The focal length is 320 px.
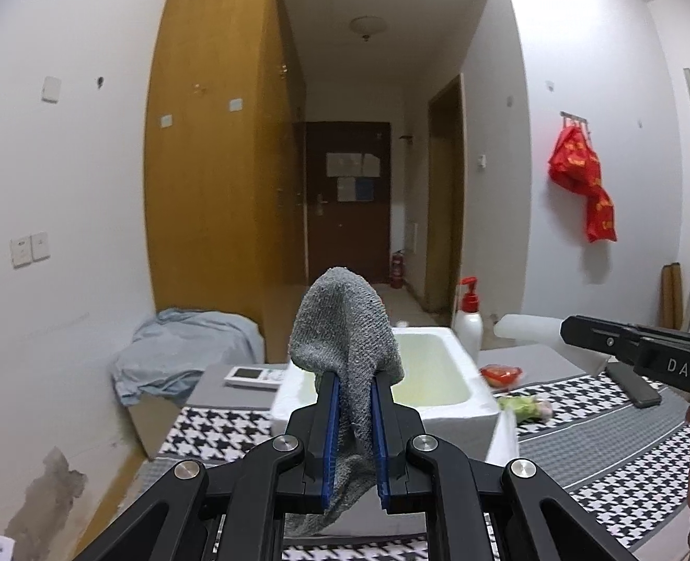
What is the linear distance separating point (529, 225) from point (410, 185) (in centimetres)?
235.2

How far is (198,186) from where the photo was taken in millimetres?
1332

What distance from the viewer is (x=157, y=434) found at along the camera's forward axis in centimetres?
105.2

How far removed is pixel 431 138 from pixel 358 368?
299.0 cm

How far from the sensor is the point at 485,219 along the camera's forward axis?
1787mm

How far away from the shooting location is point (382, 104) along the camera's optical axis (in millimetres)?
3573

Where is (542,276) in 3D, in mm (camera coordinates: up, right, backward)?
(32, 978, -1385)

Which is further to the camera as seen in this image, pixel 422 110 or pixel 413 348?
pixel 422 110

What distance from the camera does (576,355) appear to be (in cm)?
17.2

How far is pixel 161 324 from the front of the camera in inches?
53.63

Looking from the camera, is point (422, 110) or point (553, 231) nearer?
point (553, 231)

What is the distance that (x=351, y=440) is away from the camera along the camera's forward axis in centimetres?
11.1

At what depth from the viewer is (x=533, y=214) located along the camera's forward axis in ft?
4.31

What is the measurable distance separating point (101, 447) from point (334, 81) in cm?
412.5

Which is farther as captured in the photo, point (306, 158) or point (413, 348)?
point (306, 158)

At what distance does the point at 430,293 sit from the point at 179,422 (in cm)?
282.2

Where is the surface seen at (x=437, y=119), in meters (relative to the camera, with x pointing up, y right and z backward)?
(1.470, 0.830, -2.586)
